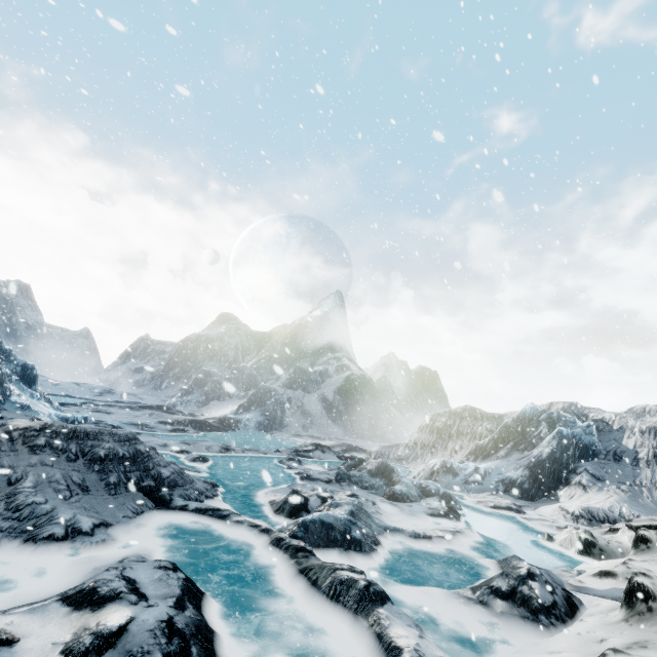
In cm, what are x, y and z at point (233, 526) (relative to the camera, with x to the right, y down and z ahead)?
(-205, 427, 710)

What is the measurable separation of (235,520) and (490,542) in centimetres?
697

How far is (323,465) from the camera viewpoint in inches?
713

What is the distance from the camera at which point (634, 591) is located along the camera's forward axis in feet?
15.9

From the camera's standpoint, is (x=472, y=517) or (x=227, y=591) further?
(x=472, y=517)

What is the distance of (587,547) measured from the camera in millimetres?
8539

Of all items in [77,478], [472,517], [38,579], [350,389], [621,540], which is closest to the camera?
[38,579]

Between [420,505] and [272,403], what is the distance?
34059 millimetres

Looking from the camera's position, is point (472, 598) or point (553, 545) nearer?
point (472, 598)

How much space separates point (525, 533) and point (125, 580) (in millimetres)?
11811

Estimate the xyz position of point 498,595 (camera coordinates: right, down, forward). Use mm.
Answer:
(2729, 4296, 5277)

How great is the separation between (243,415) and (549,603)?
3855 centimetres

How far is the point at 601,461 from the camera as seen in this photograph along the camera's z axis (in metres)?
16.5

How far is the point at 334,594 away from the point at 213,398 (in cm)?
5015

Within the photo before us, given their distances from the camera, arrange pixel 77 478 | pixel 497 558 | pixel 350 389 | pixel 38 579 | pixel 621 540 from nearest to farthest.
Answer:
1. pixel 38 579
2. pixel 77 478
3. pixel 497 558
4. pixel 621 540
5. pixel 350 389

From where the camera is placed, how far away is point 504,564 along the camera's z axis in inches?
271

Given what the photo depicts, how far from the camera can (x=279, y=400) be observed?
1756 inches

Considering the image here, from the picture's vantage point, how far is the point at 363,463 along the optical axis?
14648 millimetres

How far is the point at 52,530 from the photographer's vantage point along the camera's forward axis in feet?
17.5

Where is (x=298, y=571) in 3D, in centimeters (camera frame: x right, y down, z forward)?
(-50, 398, 539)

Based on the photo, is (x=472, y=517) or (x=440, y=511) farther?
(x=472, y=517)

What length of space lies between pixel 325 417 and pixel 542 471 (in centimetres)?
3215

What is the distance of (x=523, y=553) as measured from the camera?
898 centimetres
